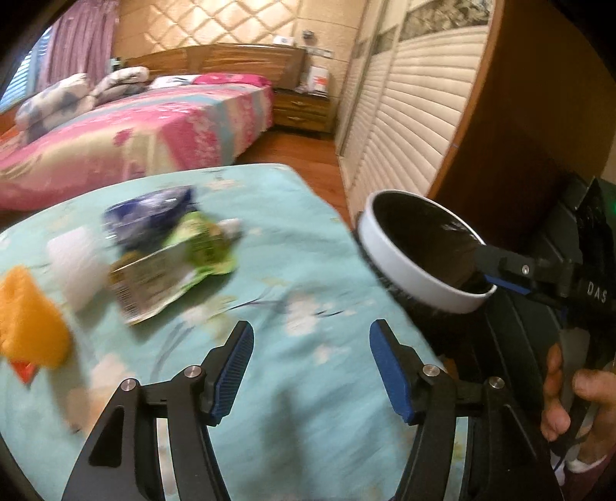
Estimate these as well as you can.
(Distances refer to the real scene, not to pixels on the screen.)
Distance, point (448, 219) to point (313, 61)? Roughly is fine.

179 cm

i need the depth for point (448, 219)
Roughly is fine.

30 cm

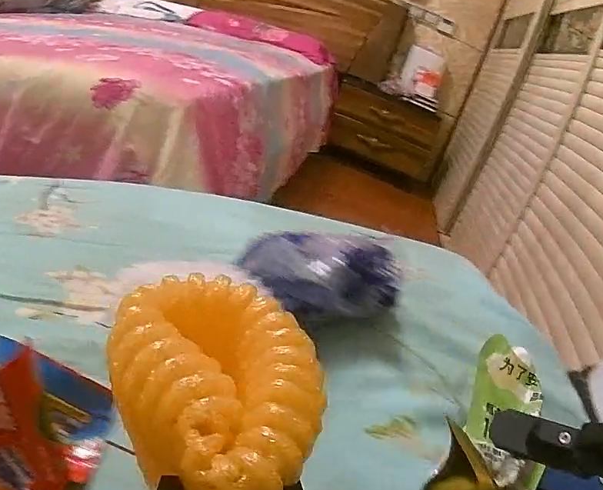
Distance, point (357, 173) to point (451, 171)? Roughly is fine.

37 cm

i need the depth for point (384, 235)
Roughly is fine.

40 cm

